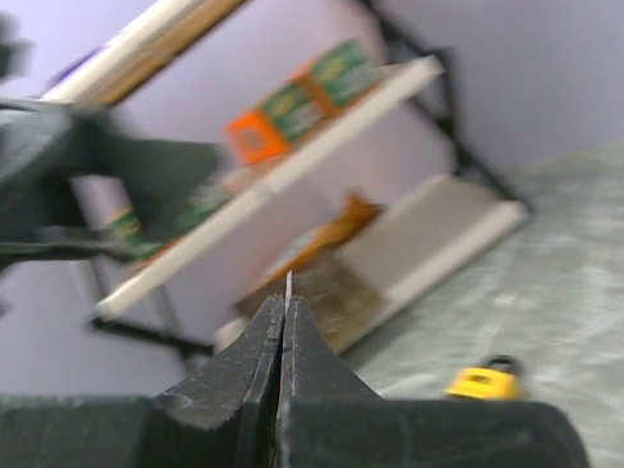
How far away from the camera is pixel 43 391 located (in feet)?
2.43

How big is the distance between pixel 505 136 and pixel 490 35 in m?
0.15

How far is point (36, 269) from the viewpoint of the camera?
0.76 m

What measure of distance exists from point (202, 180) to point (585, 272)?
386 mm

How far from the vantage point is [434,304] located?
593 mm

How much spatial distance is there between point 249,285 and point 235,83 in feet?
1.30

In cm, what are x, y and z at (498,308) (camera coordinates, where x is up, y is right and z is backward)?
(-7.6, 18.9, -51.7)

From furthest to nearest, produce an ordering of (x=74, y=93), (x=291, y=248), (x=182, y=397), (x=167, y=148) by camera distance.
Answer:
(x=291, y=248), (x=74, y=93), (x=167, y=148), (x=182, y=397)

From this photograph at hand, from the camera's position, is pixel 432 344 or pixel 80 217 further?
pixel 432 344

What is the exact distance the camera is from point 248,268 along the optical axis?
90.6 cm

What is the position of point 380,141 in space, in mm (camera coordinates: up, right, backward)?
(160, 119, -887)

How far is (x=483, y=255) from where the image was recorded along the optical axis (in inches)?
24.13

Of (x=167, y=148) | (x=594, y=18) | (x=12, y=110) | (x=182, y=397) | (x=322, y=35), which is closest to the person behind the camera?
(x=182, y=397)

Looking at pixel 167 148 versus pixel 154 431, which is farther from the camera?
pixel 167 148

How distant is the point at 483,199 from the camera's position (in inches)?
26.27

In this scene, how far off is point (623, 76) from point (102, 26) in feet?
2.70

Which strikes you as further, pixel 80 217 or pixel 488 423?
pixel 80 217

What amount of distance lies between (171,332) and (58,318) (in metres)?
0.19

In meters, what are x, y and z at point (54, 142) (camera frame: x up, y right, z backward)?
(0.034, -0.095, -0.186)

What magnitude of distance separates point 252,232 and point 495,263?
0.46 m

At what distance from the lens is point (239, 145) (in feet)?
2.36

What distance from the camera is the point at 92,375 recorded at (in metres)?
0.78

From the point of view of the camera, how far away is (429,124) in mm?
716
